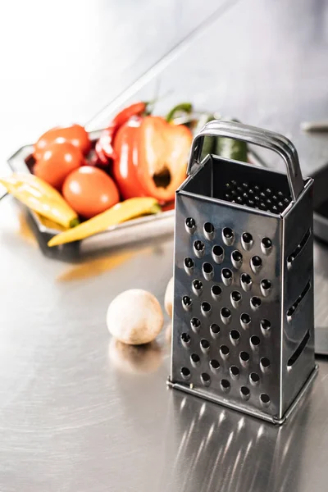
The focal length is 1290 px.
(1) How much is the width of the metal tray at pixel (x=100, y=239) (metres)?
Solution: 0.18
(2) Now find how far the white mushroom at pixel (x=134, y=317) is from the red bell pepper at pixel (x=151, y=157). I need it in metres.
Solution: 0.27
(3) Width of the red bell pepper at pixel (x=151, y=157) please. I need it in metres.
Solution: 0.08
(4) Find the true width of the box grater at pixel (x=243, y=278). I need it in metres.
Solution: 0.11
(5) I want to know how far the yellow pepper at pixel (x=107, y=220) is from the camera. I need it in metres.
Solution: 1.28
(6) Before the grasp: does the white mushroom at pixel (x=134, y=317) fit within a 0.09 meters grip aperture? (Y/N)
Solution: Y.
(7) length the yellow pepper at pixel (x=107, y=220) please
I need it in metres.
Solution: 0.12
